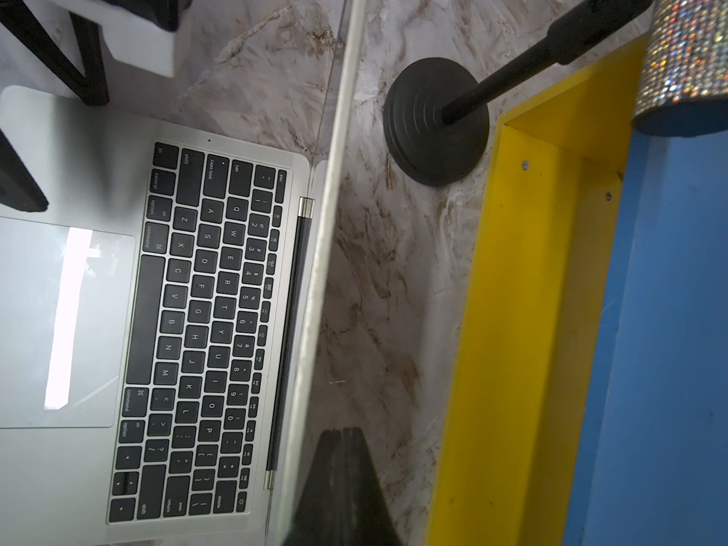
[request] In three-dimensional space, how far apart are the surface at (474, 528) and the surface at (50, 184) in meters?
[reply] 0.487 m
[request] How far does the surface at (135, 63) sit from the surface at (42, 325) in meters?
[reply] 0.195 m
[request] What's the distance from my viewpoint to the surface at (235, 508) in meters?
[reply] 0.261 m
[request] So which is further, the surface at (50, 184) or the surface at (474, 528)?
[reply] The surface at (474, 528)
